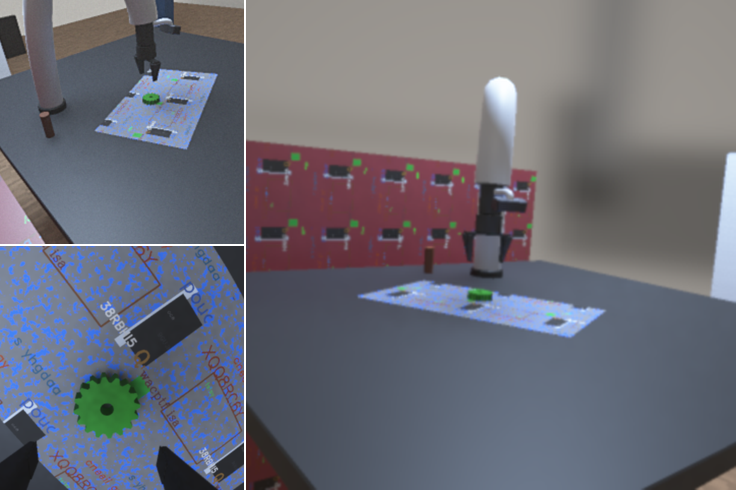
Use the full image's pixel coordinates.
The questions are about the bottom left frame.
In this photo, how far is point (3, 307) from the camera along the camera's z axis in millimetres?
176

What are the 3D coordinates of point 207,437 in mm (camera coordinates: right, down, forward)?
(90, 72, 226)

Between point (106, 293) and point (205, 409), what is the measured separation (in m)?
0.14

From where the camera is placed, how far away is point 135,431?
0.21 m

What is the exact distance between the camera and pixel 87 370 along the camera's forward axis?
7.74 inches

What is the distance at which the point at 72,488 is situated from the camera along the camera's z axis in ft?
0.73

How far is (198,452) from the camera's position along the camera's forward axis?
229 millimetres

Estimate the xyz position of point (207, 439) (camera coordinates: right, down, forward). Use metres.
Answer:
(0.090, 0.073, 0.226)

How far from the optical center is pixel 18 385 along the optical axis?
0.19 m

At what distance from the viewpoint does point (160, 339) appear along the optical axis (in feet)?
0.65

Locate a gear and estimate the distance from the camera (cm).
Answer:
(109, 415), 19.1 cm

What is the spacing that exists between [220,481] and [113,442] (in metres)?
0.15

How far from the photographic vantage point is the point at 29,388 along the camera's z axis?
195 mm
